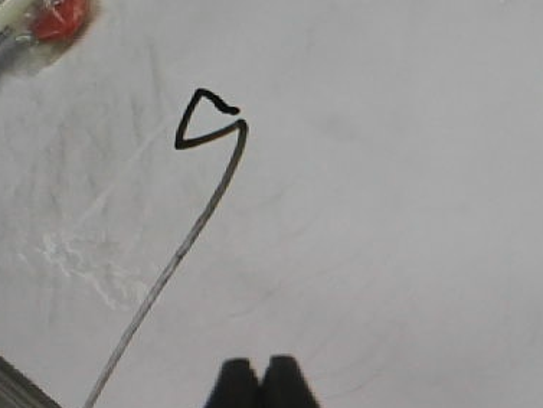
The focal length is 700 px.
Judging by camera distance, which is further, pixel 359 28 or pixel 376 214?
pixel 359 28

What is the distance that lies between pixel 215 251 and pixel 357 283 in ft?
0.178

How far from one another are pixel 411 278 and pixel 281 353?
0.163ft

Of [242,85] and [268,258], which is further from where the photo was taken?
[242,85]

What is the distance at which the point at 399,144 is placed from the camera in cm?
24.6

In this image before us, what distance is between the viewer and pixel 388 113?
9.89 inches

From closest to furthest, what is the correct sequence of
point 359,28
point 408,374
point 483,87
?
point 408,374, point 483,87, point 359,28

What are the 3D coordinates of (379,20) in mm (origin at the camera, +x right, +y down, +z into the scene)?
(40, -68, 264)

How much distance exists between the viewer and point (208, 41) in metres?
0.287

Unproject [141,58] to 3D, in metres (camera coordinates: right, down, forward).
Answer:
(-0.054, -0.061, 0.295)

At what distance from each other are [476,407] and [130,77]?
7.26 inches

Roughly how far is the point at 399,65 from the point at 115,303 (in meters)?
0.136

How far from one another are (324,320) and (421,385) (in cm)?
3.7

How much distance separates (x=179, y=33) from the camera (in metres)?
0.293

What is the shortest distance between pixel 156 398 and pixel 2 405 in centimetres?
6.0

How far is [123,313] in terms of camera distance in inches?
10.22

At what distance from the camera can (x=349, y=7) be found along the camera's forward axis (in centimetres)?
27.0

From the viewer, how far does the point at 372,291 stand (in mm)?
232

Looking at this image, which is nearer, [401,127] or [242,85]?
[401,127]

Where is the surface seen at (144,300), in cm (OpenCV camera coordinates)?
(-4.7, 3.6, 25.8)

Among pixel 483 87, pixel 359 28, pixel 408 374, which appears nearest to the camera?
pixel 408 374

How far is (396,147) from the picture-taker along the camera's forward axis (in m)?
0.246

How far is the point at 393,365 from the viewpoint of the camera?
0.223 m
